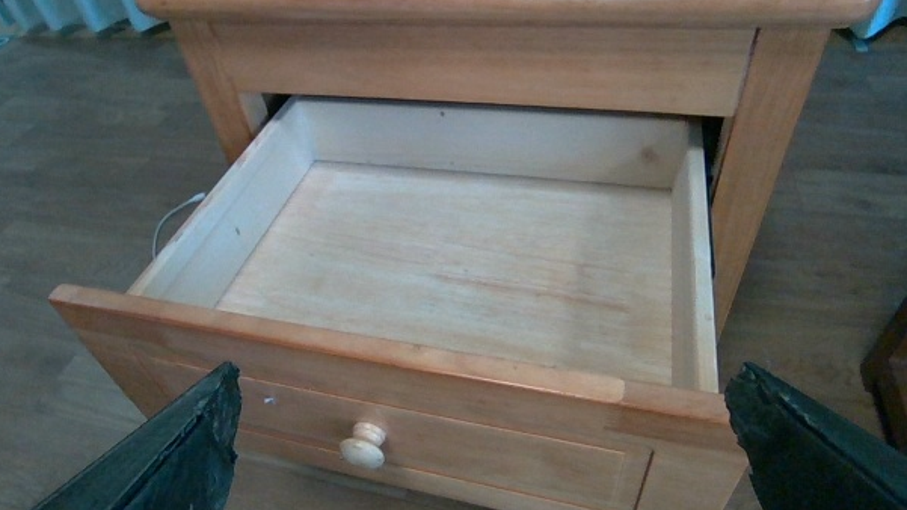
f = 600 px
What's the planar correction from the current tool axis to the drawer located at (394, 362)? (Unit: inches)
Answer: Left: 0.9 in, down: 4.7 in
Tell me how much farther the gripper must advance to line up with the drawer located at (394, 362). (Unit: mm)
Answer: Approximately 140 mm
